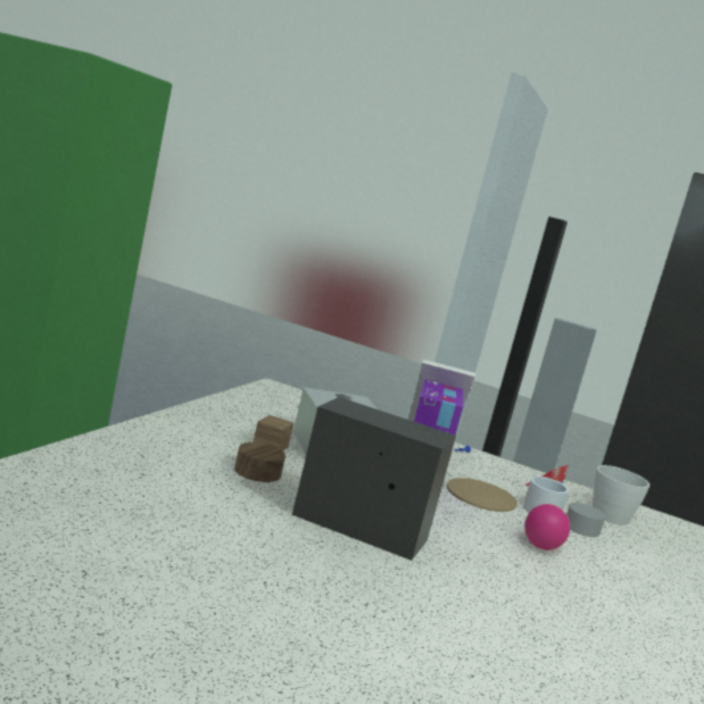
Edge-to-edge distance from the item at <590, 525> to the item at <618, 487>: 3.7 cm
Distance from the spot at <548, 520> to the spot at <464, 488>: 18.2 cm
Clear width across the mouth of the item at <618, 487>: 7.3 cm
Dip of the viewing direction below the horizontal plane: 12 deg
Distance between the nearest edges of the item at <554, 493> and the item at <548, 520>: 7.1 cm
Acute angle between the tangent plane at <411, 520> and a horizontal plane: 90 deg
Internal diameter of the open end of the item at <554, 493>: 4.8 cm
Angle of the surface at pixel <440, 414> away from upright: 0 deg
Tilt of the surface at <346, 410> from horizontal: 2 deg
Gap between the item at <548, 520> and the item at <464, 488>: 7.2 cm
